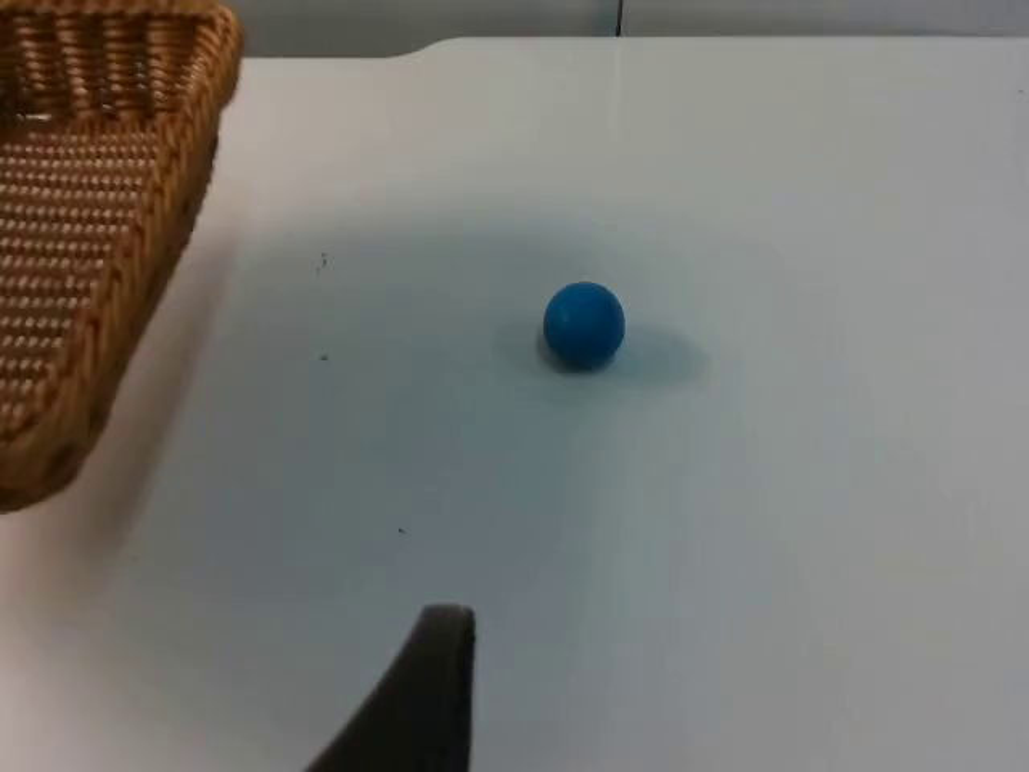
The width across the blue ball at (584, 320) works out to four centimetres.
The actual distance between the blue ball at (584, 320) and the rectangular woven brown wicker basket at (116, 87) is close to twenty-eight centimetres.
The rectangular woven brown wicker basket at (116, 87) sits fifty-three centimetres from the camera.
